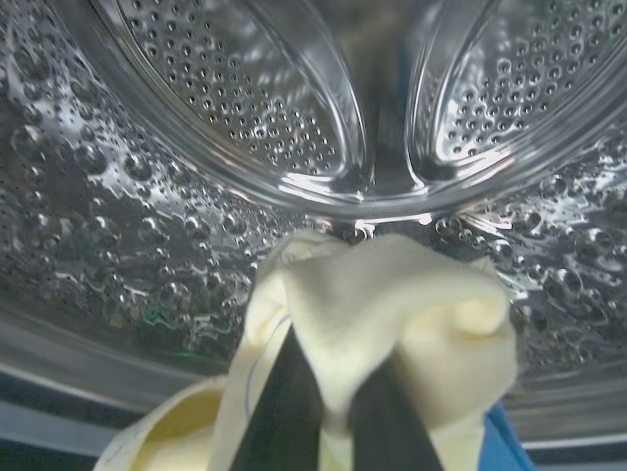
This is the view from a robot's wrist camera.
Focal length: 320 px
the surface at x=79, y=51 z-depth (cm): 26
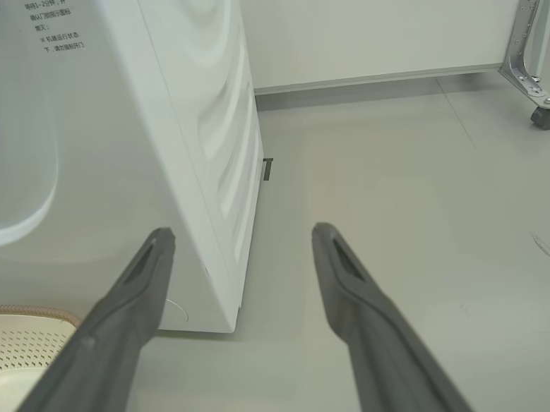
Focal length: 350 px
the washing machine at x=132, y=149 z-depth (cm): 26
